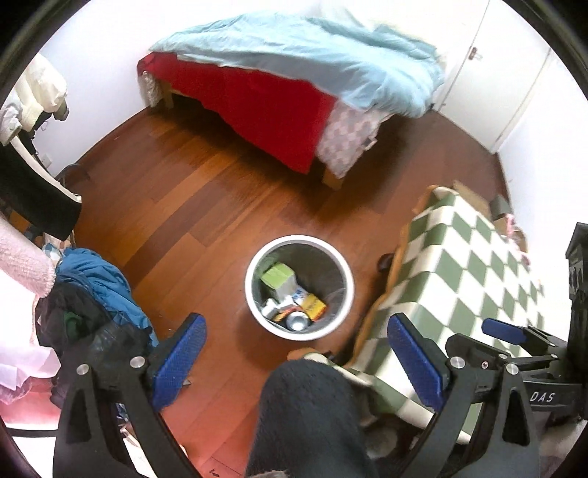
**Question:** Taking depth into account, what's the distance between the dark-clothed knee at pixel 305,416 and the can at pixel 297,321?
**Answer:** 39.6 centimetres

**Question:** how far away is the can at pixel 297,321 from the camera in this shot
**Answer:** 62.2 centimetres

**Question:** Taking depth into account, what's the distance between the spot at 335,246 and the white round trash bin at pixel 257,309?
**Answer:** 49.3 centimetres

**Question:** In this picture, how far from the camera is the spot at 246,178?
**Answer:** 98.4 centimetres

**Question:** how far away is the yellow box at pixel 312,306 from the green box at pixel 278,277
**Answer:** 15.4 centimetres

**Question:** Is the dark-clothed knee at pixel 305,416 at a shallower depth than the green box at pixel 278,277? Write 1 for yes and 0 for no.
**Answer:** 1

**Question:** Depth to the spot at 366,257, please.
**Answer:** 88.0 centimetres

